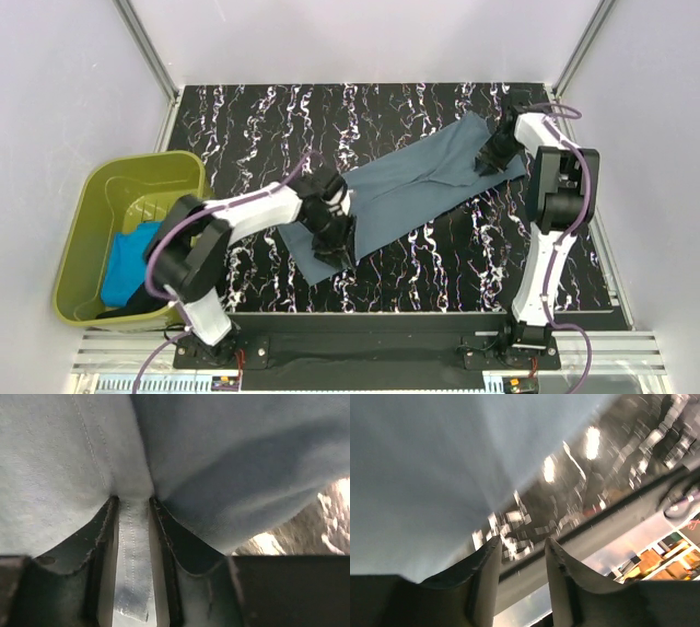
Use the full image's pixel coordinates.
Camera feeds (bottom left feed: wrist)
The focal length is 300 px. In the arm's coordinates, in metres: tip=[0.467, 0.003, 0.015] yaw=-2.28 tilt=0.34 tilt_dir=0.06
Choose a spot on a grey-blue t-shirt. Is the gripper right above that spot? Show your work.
Grey-blue t-shirt: pixel (3, 410)
Spot straight below the gripper: (133, 505)
Gap right in the image ≈ -0.060 m
Gap up in the image ≈ 0.046 m
Image right, in the arm's axes = (cos(yaw), sin(yaw)) = (cos(-2.28), sin(-2.28)) = (-0.651, -0.759)
Image up, in the arm's axes = (-sin(yaw), cos(yaw)) = (0.759, -0.651)
Move = gap right × image right + gap up × image up = -0.060 × (-0.651, -0.759) + 0.046 × (0.759, -0.651) = (0.074, 0.016) m
New position = tip + move = (0.467, 0.003) + (0.074, 0.016) = (0.541, 0.019) m
Length of the move = √(0.074² + 0.016²) = 0.076 m
Lined up (within 0.02 m)? 0.076 ≥ 0.02, so no
